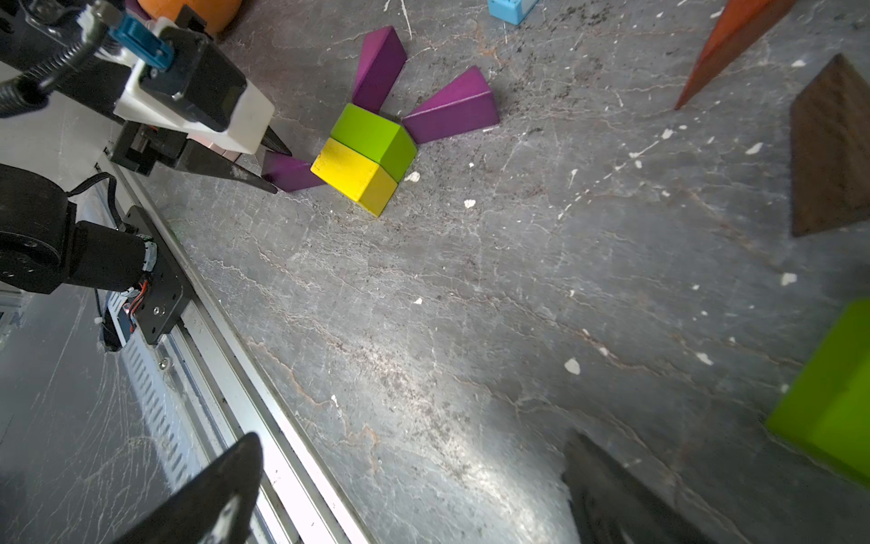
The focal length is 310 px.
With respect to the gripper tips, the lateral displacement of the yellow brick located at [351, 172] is 5.1 centimeters left.
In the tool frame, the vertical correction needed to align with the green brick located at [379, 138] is 7.0 centimeters up.
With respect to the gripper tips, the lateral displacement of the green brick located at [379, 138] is 3.1 centimeters left.
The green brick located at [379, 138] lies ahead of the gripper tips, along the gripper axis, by 17.3 centimeters.
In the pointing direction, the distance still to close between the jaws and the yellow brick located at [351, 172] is 16.6 centimeters.
